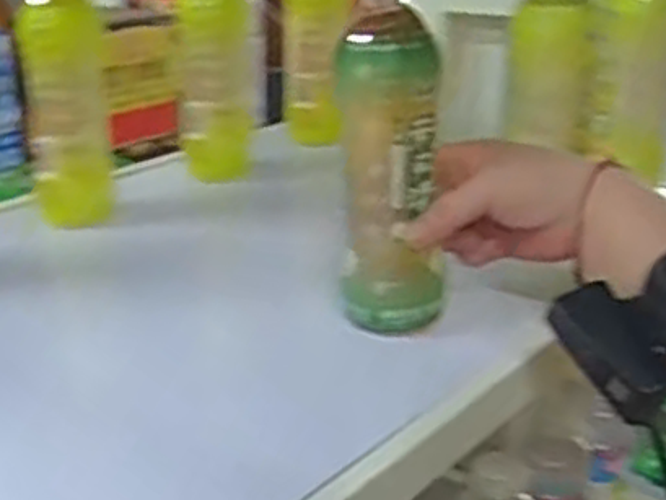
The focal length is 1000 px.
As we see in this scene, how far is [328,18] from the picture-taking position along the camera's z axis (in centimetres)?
107.3

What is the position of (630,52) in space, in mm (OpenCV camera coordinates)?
(259, -171, 884)

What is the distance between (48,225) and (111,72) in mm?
1502

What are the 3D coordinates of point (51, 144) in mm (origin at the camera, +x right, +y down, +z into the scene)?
(-227, -85, 798)

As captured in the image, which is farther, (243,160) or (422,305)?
(243,160)

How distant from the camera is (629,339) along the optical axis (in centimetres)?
51.4

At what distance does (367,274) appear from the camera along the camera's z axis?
61.2cm

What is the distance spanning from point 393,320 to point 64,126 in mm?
337

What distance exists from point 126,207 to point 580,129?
1.234ft

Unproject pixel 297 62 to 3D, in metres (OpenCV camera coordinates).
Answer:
(-0.040, -0.205, 1.097)

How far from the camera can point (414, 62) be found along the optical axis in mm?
567

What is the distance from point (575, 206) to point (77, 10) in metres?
0.433

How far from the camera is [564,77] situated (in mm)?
790

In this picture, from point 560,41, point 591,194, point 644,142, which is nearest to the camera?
point 591,194

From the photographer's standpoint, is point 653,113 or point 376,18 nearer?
point 376,18

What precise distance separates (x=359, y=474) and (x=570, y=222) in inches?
8.57

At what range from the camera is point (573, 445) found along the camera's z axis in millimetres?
938

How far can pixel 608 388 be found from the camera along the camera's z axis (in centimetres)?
50.1

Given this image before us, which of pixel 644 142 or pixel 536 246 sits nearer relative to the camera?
pixel 536 246

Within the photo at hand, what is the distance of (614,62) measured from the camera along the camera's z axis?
88.0 centimetres

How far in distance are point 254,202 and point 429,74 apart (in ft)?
1.212

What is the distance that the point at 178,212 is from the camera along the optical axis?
875 millimetres

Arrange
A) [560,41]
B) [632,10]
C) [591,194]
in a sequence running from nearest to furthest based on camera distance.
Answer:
[591,194], [560,41], [632,10]
